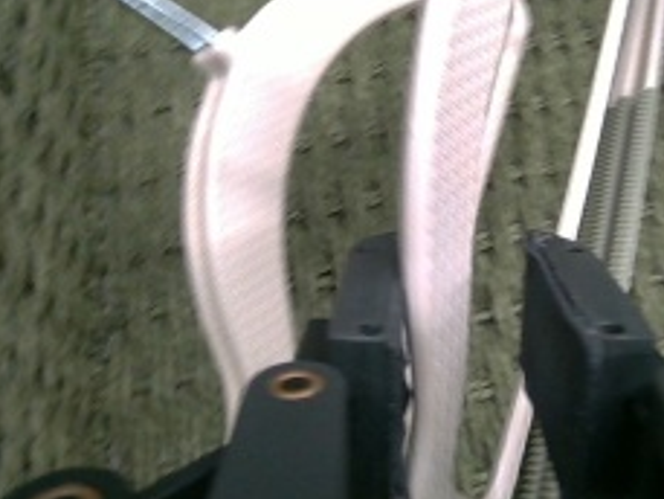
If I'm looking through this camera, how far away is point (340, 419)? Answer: Approx. 65 millimetres.
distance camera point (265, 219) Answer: Approx. 108 millimetres.
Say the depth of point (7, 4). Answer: Approx. 164 millimetres.
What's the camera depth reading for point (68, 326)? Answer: Approx. 176 millimetres.
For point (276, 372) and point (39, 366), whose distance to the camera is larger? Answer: Point (39, 366).
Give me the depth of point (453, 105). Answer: Approx. 85 millimetres.
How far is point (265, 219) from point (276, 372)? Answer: Approx. 40 millimetres.
